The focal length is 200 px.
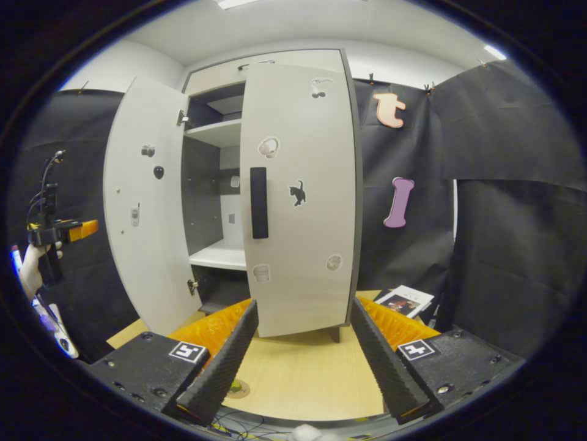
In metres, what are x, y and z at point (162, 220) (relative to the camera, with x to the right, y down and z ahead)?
(-0.344, -0.002, 0.431)

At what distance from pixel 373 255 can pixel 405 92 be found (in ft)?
3.78

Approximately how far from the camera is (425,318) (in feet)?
3.26

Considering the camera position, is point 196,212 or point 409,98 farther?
point 409,98

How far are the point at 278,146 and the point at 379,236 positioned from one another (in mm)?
839

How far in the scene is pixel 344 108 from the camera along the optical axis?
392 mm

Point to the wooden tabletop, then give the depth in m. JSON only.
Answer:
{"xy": [298, 374], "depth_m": 0.401}

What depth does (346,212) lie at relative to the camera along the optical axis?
44.4 cm

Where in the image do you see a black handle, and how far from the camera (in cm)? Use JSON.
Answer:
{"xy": [258, 202], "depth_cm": 36.9}

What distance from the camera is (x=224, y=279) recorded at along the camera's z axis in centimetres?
77.8

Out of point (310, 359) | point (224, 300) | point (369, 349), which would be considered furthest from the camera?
point (224, 300)

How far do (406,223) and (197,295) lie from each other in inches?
42.22

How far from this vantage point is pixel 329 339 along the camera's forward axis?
0.57 metres

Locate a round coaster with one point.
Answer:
[240,388]

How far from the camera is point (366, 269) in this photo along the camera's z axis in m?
1.04

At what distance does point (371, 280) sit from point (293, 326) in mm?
754

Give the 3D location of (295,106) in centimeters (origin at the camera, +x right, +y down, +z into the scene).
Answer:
(0.3, -28.8, 37.0)

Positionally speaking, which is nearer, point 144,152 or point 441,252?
point 144,152

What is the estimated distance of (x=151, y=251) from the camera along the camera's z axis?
38.3 cm

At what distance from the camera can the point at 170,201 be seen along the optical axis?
1.509 ft
